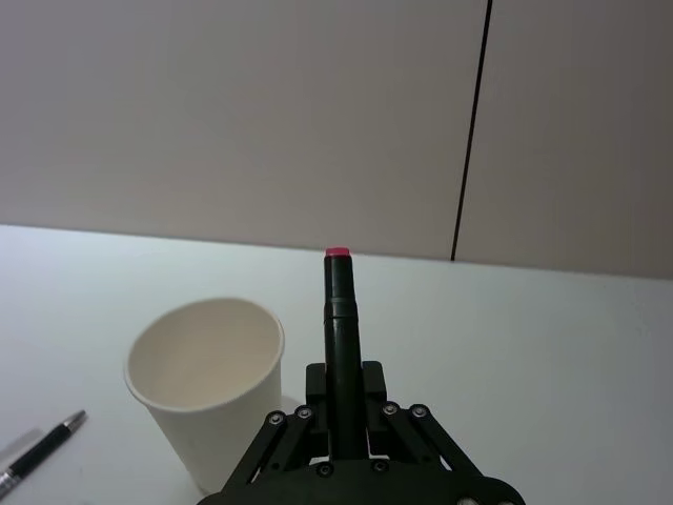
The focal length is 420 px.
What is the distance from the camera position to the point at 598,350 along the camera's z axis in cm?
34.8

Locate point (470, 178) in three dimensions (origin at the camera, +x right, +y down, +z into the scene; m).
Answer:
(0.148, -0.081, 0.447)

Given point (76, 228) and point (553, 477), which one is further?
point (76, 228)

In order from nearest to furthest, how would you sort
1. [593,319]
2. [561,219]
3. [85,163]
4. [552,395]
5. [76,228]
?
[552,395], [593,319], [561,219], [85,163], [76,228]

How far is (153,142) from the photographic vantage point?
493 mm

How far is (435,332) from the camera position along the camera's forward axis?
0.372 meters

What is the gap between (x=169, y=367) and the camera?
0.252m

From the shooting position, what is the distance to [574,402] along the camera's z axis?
318mm

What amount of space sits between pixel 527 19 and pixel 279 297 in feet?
1.094

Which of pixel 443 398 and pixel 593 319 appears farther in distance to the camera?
pixel 593 319

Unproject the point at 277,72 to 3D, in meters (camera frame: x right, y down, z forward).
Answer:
(-0.057, -0.182, 0.414)

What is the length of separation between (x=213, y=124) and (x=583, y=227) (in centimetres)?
42.9

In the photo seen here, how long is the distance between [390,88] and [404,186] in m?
0.110

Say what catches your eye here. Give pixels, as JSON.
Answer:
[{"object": "white paper cup", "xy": [209, 388]}]

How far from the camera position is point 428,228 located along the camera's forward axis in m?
0.497

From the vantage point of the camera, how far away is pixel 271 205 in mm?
520

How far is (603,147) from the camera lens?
401 millimetres

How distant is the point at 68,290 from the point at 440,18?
0.447m
